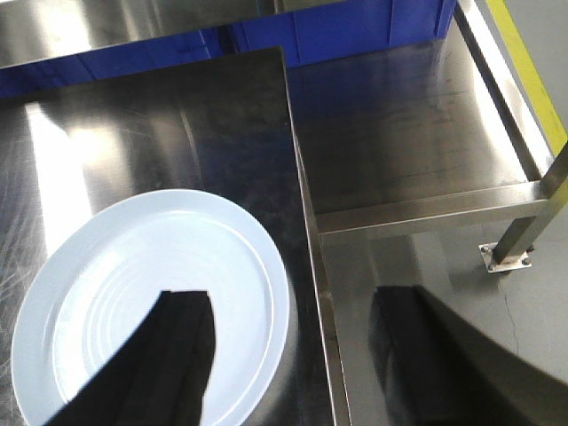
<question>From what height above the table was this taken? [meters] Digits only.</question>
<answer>0.283</answer>
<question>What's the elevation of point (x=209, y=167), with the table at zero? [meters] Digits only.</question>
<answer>0.000</answer>
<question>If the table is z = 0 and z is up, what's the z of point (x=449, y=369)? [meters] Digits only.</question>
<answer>0.190</answer>
